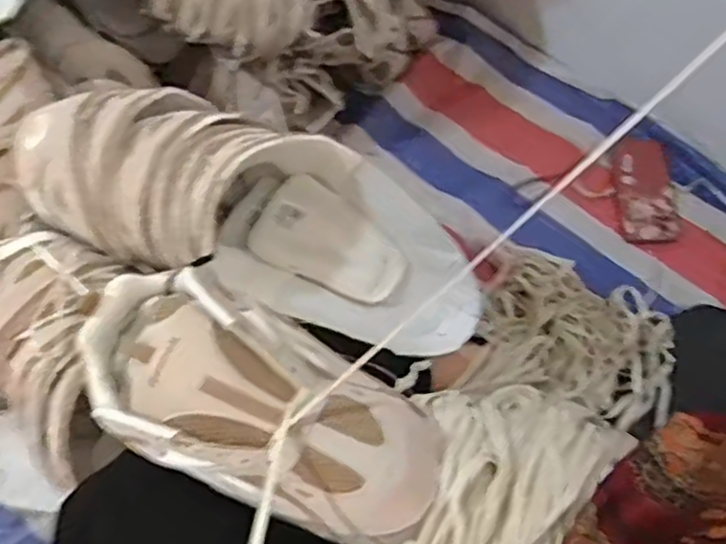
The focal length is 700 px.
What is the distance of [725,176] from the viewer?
915 millimetres

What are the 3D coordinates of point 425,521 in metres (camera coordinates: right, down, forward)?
(0.038, 0.154, 0.425)

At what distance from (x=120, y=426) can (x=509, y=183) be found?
0.648m

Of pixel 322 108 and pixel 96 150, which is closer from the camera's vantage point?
pixel 96 150

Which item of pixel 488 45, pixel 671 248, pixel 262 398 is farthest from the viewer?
pixel 488 45

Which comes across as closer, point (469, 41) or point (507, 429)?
point (507, 429)

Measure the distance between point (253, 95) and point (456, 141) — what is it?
11.09 inches

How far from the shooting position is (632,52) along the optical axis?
0.933 meters

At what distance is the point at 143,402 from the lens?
0.448 metres

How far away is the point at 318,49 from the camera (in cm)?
88.4

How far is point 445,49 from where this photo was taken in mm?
1032

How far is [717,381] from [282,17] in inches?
26.17

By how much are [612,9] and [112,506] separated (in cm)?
80.8

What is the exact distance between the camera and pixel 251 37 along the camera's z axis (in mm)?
777

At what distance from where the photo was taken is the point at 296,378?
0.454 metres

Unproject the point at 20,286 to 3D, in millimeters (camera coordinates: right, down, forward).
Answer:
(-271, 12, 562)

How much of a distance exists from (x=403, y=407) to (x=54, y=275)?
301 mm

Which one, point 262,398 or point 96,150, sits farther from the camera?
point 96,150

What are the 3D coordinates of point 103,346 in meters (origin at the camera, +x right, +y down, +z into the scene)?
(-0.180, 0.052, 0.489)

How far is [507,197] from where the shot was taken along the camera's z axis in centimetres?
92.2

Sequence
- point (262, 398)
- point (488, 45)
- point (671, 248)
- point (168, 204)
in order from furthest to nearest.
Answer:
1. point (488, 45)
2. point (671, 248)
3. point (168, 204)
4. point (262, 398)

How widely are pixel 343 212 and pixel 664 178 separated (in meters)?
0.520

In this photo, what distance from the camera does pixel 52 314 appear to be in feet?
1.827
